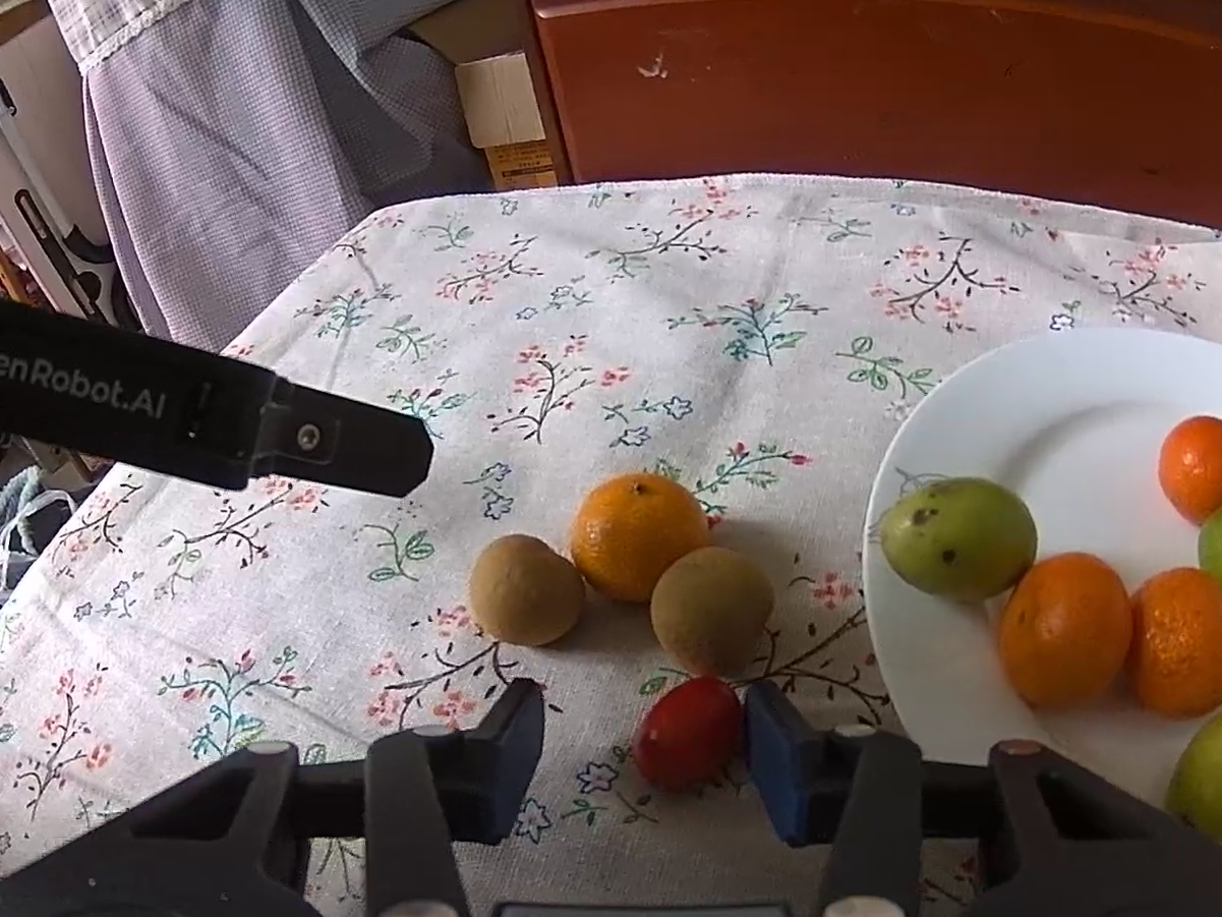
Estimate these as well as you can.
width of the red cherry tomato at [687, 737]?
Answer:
~2.6 centimeters
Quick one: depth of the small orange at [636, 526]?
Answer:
~18.4 centimeters
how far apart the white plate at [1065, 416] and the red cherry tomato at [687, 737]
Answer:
~15.2 centimeters
